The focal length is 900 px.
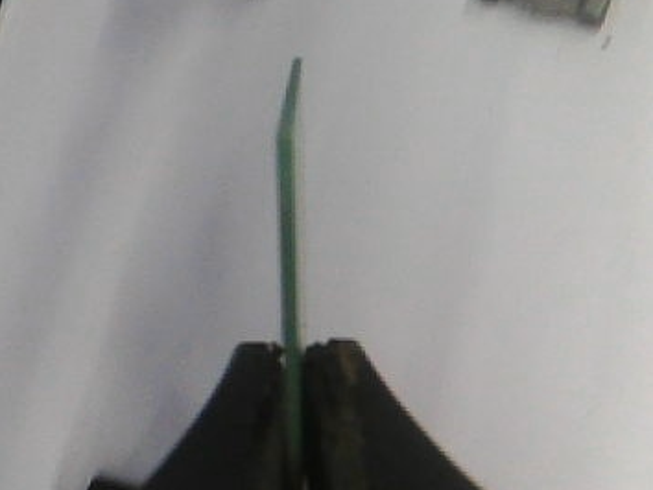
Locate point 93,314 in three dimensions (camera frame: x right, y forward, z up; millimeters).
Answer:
(-97, 376, -29)

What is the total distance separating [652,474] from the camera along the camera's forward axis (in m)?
0.332

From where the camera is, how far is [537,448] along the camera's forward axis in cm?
33.9

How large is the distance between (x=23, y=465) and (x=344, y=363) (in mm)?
294

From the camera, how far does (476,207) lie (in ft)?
1.191

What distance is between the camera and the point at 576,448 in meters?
0.338

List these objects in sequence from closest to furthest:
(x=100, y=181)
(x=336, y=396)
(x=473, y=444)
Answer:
1. (x=336, y=396)
2. (x=473, y=444)
3. (x=100, y=181)

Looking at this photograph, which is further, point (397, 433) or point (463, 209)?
point (463, 209)

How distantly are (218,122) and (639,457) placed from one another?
211 mm

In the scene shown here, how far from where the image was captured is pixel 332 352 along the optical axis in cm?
11.3

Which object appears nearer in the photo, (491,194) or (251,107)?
(491,194)

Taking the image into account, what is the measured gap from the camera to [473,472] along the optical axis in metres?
0.342

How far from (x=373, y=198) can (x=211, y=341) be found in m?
0.088

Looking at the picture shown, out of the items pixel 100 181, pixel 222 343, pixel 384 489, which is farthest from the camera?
pixel 100 181

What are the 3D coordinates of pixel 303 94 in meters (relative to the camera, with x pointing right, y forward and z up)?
(-0.010, 0.385, 0.065)

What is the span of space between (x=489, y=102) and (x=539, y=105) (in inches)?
0.78

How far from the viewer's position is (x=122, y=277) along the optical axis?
1.241ft

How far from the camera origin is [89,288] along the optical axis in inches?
14.93

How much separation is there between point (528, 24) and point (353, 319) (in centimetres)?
14.3

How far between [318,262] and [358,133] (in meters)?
0.057

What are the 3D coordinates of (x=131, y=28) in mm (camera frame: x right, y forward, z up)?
(-88, 403, 98)

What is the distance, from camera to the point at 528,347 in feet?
1.142
